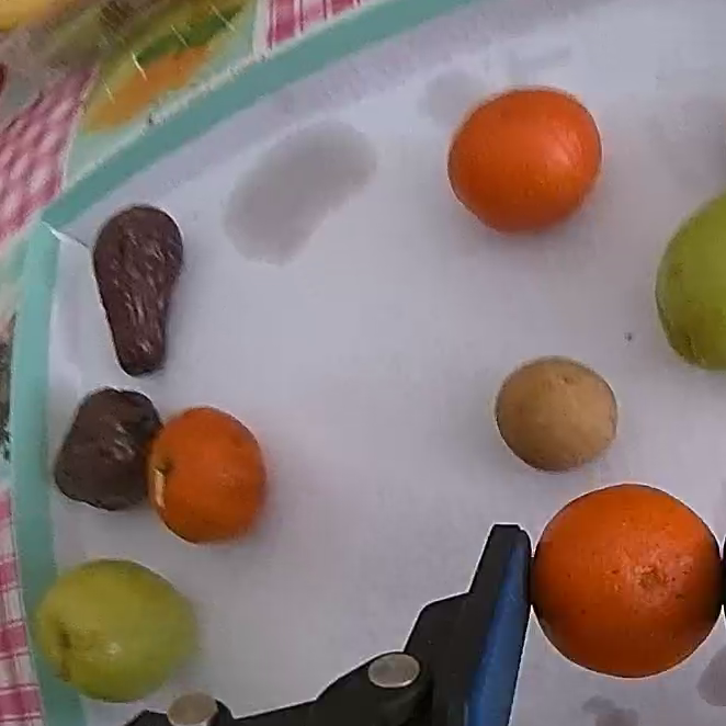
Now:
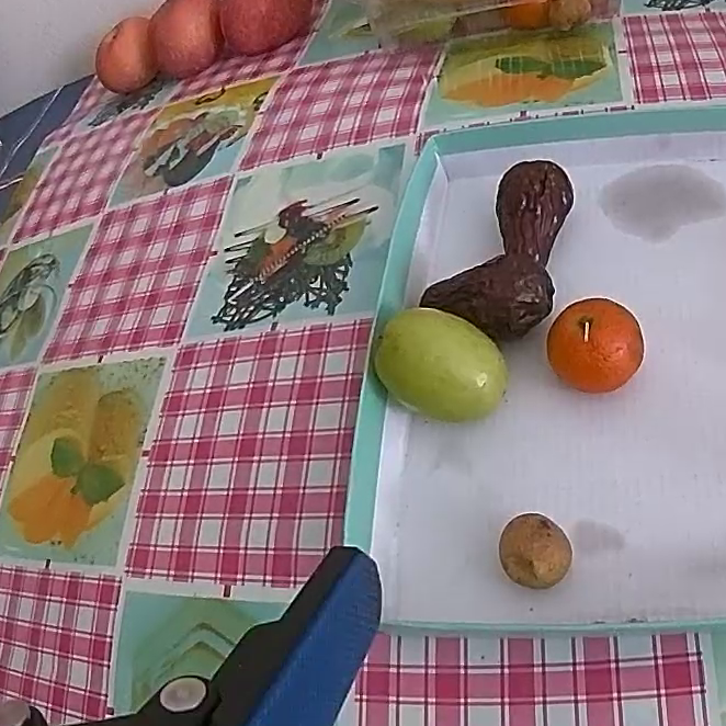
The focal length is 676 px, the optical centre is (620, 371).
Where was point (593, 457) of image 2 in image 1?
[256, 621]
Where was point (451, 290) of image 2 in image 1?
[61, 440]
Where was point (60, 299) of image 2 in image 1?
out of view
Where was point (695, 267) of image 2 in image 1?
[333, 287]
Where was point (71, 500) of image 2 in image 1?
out of view
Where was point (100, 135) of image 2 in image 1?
out of view
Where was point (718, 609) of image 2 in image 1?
out of view
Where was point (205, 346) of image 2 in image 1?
out of view
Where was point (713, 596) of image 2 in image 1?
out of view
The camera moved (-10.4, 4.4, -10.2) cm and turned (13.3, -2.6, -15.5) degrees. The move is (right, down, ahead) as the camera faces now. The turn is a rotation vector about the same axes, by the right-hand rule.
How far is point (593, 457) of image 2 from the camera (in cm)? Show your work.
In image 1: (256, 621)
Lens distortion: too large to triangulate
Depth by eye ≈ 24.9 cm
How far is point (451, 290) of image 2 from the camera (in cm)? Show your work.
In image 1: (61, 440)
Lens distortion: too large to triangulate
Depth by eye ≈ 26.2 cm
